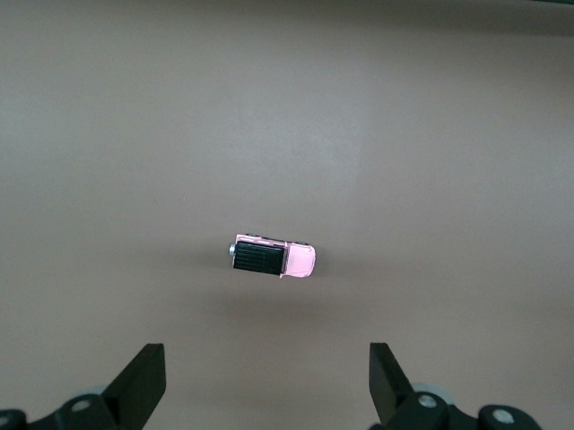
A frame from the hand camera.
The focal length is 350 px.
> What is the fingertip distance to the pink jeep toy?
0.348 m
